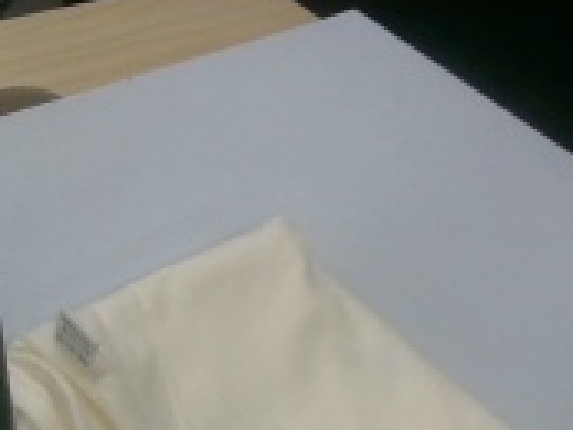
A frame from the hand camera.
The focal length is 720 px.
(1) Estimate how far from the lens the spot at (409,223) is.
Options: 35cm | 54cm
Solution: 35cm
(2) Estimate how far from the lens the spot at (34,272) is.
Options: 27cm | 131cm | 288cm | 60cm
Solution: 27cm
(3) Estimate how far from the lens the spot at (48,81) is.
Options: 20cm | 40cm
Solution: 40cm
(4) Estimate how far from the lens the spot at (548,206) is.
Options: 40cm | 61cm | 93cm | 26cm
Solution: 40cm
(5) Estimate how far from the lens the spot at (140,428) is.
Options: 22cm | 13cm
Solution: 22cm
